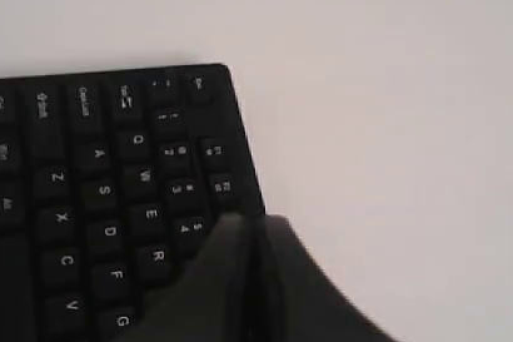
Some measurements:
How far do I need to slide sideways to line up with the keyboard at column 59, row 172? left by 8.2 cm
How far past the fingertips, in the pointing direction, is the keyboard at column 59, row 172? approx. 15.0 cm
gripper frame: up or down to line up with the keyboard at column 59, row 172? down
